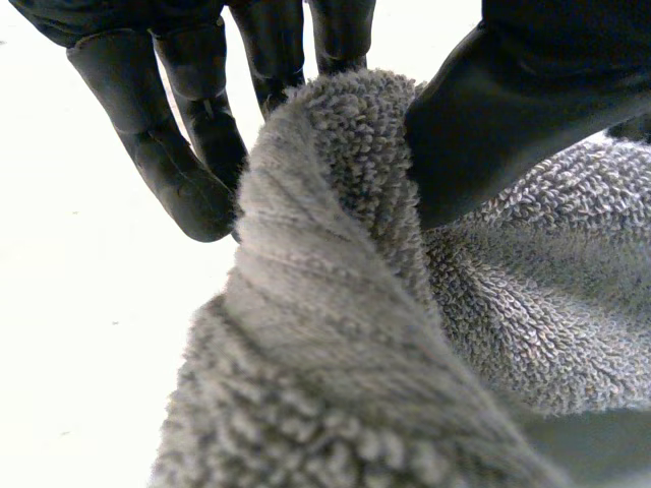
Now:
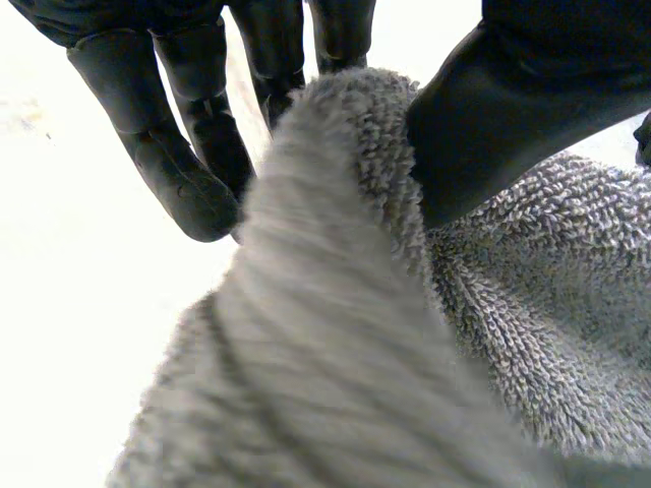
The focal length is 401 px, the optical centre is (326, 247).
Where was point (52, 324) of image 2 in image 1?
[7, 346]
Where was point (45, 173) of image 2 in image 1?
out of view
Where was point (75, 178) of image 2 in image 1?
[11, 195]
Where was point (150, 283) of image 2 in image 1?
[105, 292]
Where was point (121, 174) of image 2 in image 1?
[60, 186]
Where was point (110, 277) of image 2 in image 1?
[62, 290]
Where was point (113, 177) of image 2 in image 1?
[52, 190]
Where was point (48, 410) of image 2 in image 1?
[14, 431]
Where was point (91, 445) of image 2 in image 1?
[63, 459]
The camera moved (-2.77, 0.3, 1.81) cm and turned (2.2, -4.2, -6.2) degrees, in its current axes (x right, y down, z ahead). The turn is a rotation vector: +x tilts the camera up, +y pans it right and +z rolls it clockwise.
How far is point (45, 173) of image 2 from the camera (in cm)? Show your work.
In image 1: out of view, so can't triangulate
Depth by eye ≈ 51.6 cm
